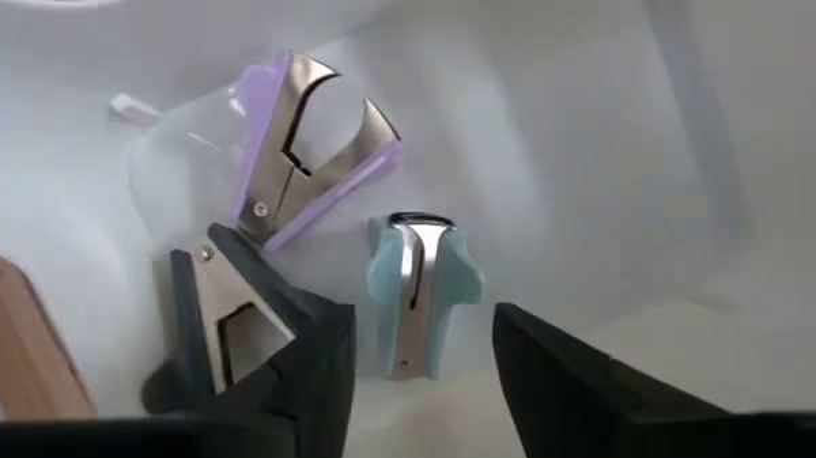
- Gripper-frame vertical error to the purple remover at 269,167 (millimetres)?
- In the gripper frame, the vertical correction needed to align with the purple remover at 269,167 is 32mm up.
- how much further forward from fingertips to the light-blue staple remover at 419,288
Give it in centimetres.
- Close to 1.5cm.
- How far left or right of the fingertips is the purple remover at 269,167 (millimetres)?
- 45mm left to line up with the purple remover at 269,167.
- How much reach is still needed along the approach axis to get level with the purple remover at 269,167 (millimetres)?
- Close to 32mm.
